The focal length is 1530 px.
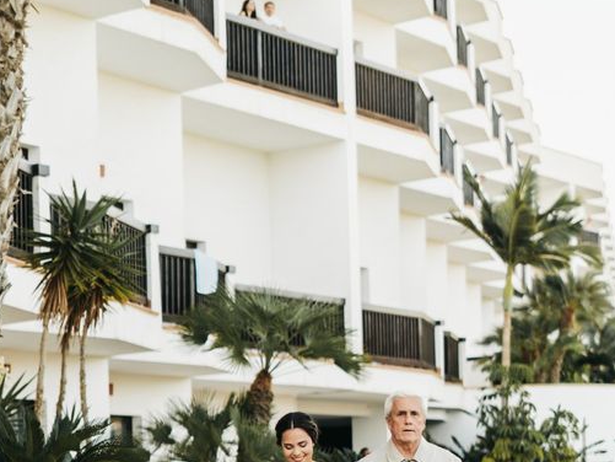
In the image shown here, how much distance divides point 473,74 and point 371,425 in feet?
51.3

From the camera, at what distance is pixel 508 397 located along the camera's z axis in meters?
33.1

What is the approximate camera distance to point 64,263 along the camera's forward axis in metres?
15.6

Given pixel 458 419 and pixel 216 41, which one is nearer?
pixel 216 41

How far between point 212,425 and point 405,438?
10929 mm

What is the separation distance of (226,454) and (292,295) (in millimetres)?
9502

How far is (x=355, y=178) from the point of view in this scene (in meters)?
30.9

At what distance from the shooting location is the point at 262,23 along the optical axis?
92.7 feet

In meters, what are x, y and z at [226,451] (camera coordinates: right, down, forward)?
(-1.01, 2.75, 19.19)

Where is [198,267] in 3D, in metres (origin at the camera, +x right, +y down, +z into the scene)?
(-1.76, 0.58, 24.67)

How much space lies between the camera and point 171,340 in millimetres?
23873

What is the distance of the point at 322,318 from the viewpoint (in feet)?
67.7

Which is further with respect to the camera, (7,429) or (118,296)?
(118,296)

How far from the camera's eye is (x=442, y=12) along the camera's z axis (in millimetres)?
39542

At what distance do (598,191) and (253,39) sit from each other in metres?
51.2

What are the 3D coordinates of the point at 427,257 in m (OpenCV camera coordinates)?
(3.49, 0.76, 44.39)

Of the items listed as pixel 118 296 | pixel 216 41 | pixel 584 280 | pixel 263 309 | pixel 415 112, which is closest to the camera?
pixel 118 296

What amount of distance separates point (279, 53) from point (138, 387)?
23.6ft

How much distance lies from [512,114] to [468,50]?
64.3 ft

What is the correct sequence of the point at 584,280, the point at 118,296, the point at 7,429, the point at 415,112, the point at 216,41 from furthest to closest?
the point at 584,280
the point at 415,112
the point at 216,41
the point at 118,296
the point at 7,429

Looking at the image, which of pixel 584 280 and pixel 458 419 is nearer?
pixel 458 419

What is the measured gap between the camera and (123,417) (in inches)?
994

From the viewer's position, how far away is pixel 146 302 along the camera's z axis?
22050 millimetres
